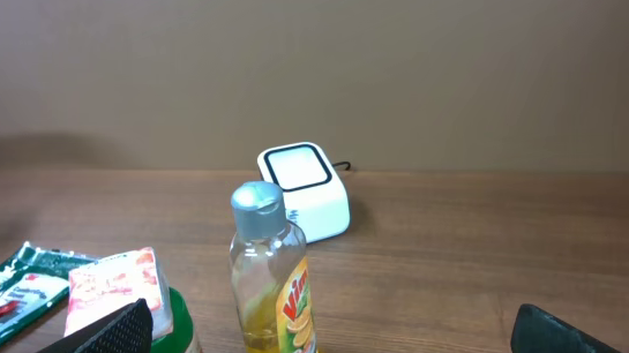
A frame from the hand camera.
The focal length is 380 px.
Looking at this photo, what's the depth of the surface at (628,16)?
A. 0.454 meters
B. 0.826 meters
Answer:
A
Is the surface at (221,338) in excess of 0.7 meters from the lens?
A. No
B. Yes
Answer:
A
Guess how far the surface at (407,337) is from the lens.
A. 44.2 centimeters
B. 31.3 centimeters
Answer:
B
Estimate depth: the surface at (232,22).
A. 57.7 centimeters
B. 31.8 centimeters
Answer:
A
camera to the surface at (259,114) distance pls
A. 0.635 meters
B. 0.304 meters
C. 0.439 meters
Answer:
A
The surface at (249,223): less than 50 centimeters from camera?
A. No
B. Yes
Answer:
B
